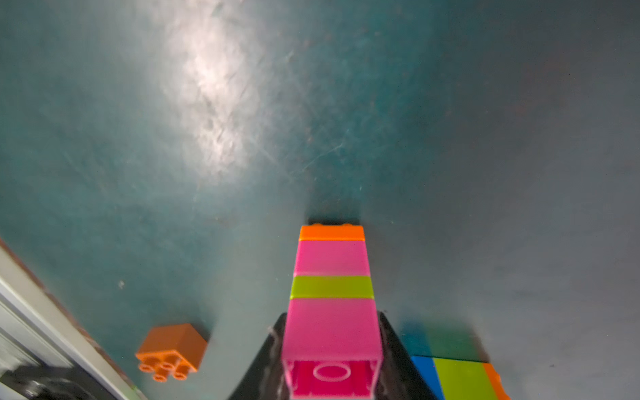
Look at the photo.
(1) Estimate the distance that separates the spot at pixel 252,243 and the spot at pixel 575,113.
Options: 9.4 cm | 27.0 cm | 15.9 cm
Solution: 15.9 cm
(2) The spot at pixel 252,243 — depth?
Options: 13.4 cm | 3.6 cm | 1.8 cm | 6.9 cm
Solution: 13.4 cm
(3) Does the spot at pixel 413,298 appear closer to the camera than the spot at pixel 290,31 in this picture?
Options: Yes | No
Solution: No
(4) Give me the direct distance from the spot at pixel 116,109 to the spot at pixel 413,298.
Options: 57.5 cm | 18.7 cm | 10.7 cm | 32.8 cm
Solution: 18.7 cm
